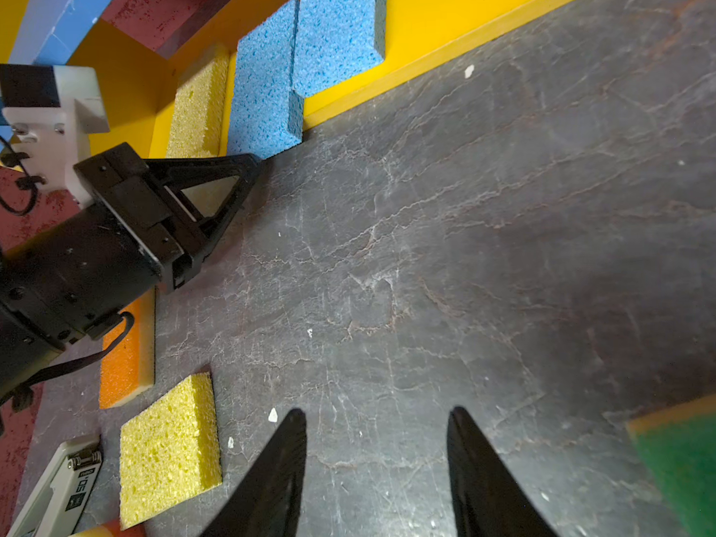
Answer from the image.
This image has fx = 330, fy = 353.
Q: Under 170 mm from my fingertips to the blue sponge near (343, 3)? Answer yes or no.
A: No
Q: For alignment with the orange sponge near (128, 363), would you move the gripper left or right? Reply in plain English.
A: To grasp the orange sponge near (128, 363), the jaws have to slide left.
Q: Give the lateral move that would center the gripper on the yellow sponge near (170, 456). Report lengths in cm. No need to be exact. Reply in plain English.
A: The left-right offset of the yellow sponge near (170, 456) with respect to the end effector is 15 cm left.
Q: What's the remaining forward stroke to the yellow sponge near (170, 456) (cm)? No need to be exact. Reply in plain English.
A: The remaining forward travel before the fingers are even with the yellow sponge near (170, 456) is 9 cm.
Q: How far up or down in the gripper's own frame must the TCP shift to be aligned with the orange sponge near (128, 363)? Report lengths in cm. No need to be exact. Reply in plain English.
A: For the arm to point straight at the orange sponge near (128, 363), its up/down shift in the gripper's frame is 15 cm down.
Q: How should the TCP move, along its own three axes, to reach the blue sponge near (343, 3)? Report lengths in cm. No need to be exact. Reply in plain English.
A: The hand-frame displacement from the fingertips to the blue sponge near (343, 3) is 2 cm left, 13 cm up and 22 cm forward.
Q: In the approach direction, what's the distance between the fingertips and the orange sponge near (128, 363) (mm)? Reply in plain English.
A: Only counting the approach direction, the orange sponge near (128, 363) is forward of the fingertip plane by 167 mm.
